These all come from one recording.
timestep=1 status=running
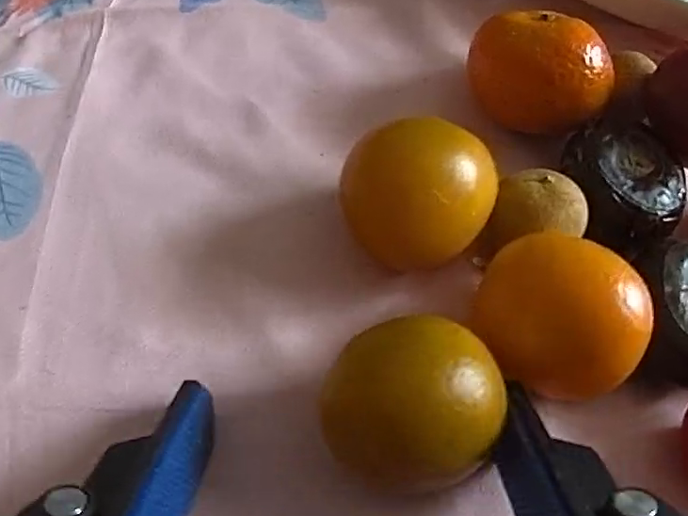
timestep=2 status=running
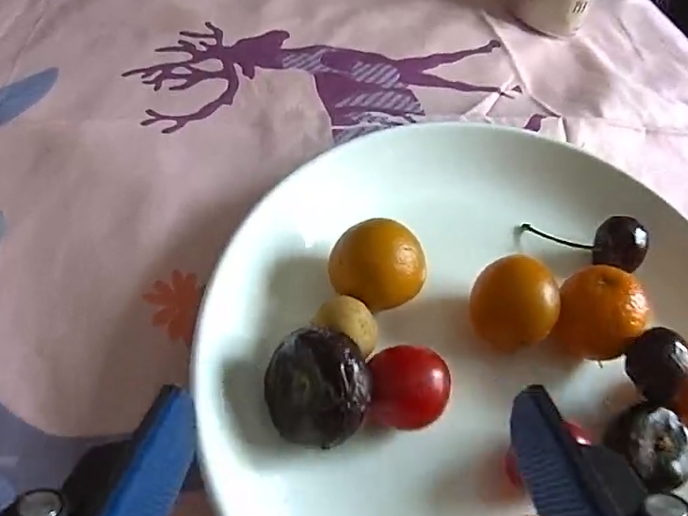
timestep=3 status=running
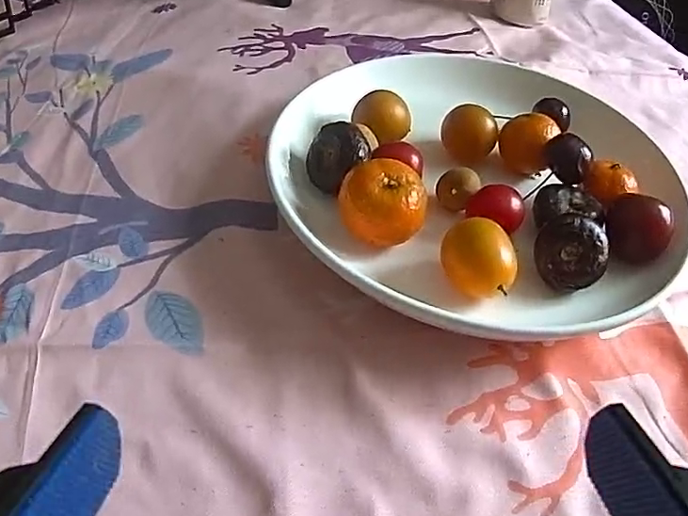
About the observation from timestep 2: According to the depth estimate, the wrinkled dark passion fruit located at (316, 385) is 17.8 cm from the camera.
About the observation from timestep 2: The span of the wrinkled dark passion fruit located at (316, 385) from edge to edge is 3.5 cm.
